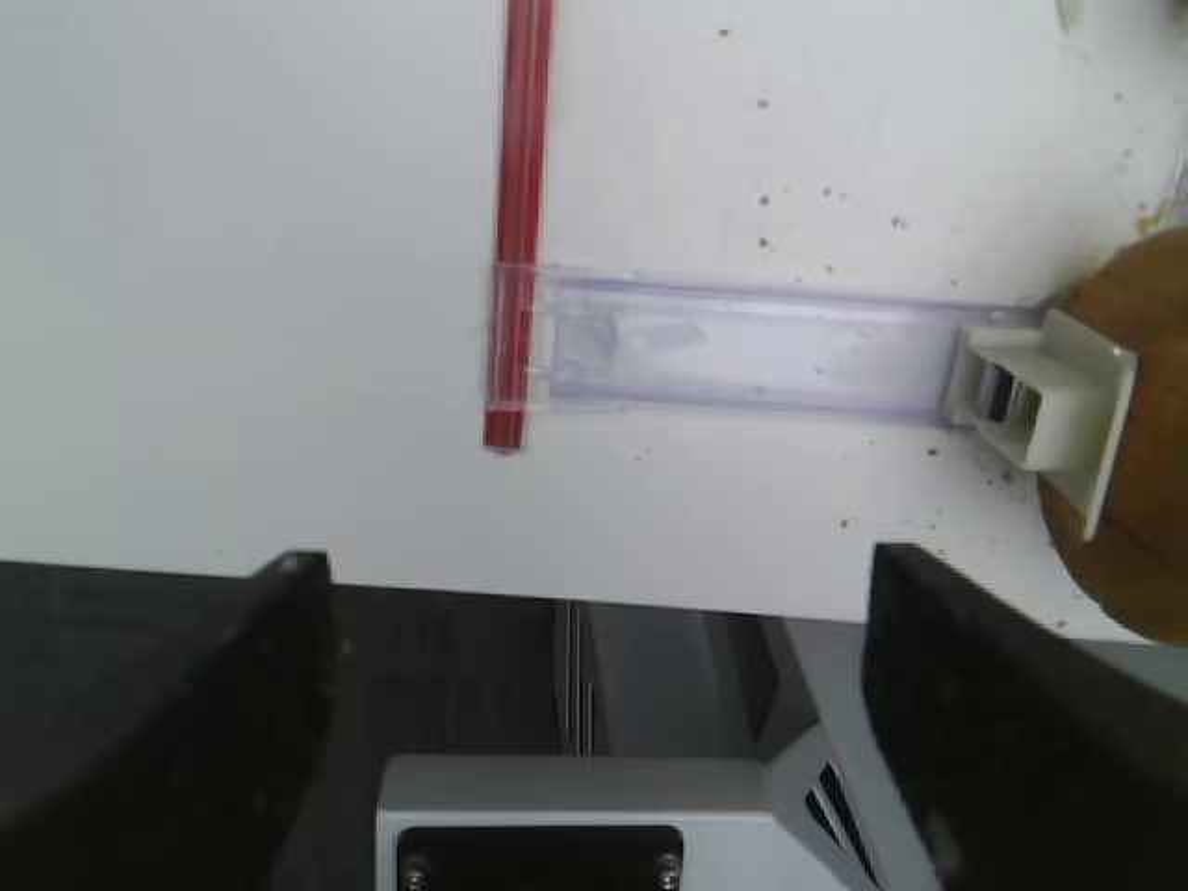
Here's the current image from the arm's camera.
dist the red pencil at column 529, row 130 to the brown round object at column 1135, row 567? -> The distance is about 16.7 cm.
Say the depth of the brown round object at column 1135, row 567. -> Around 19.5 cm.
